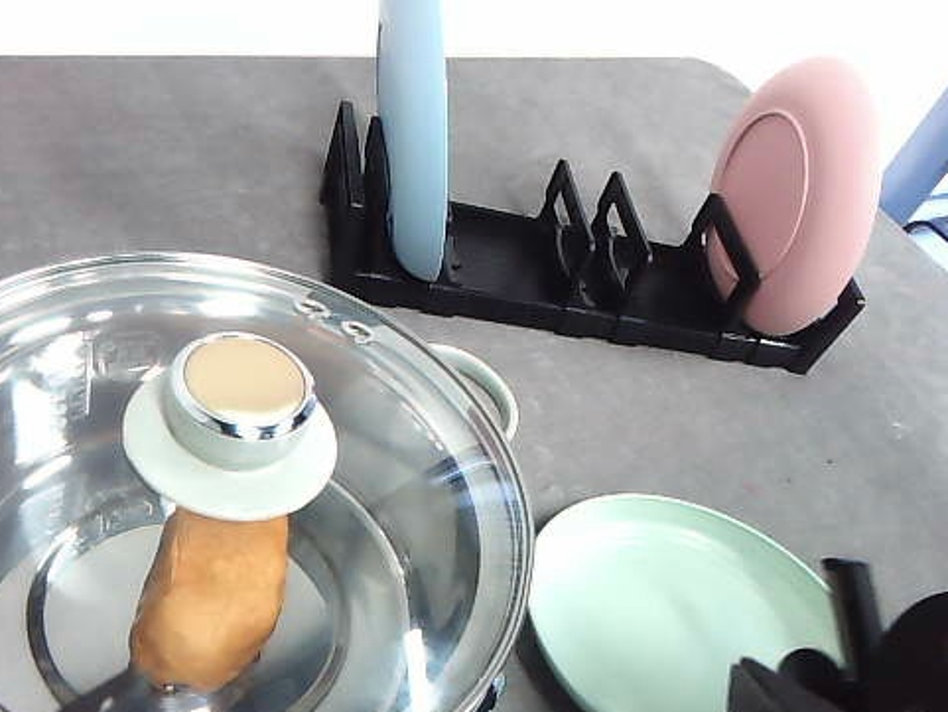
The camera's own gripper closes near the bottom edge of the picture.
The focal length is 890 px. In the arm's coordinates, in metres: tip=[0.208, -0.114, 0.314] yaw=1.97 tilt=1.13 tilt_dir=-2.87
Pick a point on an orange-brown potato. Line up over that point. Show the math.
Orange-brown potato: at (211, 600)
Where the gripper would land: below the picture
Error right in the picture: about -0.042 m
Error up in the picture: about 0.137 m
Picture right, in the arm's axes = (cos(yaw), sin(yaw)) = (cos(1.97), sin(1.97)) = (-0.389, 0.921)
Picture up, in the arm's axes = (-sin(yaw), cos(yaw)) = (-0.921, -0.389)
Move = error right * picture right + error up * picture up = -0.042 * (-0.389, 0.921) + 0.137 * (-0.921, -0.389) = (-0.110, -0.092) m
Target = tip + move = (0.208, -0.114) + (-0.110, -0.092) = (0.098, -0.206) m
Length of the move = sqrt((-0.110)^2 + (-0.092)^2) = 0.143 m
Lined up to begin with (within 0.02 m)? 0.143 >= 0.02, so no
